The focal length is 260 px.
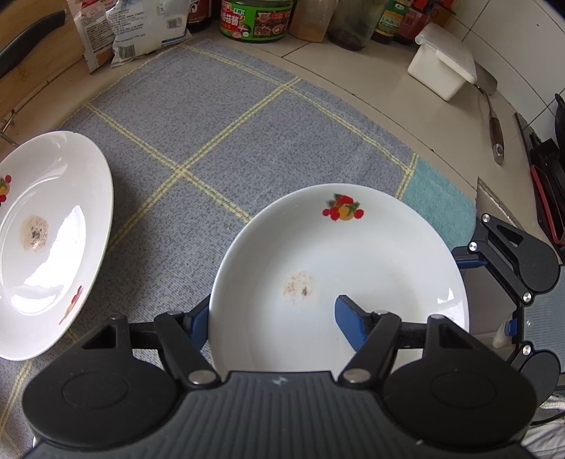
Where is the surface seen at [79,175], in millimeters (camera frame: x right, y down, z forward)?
(-153, -45, 154)

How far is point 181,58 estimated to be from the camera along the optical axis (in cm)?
24.4

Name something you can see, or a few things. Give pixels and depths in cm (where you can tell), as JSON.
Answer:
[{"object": "spatula", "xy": [492, 117]}, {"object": "white box", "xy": [441, 63], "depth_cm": 27.4}]

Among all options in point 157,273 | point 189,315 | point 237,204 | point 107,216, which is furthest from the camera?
point 237,204

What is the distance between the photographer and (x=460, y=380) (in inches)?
1.91

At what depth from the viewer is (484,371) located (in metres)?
0.049

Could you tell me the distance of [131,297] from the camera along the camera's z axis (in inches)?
5.78

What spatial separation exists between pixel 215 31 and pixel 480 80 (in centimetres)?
59.0

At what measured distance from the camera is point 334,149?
8.77 inches

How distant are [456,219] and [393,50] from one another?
13.95 inches

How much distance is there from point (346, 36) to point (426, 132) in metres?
0.188

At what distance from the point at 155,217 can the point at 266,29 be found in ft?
0.907

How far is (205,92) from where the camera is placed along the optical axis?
225 mm

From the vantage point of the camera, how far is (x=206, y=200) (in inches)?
7.19

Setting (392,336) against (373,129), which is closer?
(392,336)

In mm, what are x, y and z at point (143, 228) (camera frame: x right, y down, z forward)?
(-95, -4, 166)

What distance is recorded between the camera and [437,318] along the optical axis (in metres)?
0.088

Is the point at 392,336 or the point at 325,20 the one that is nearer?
the point at 392,336
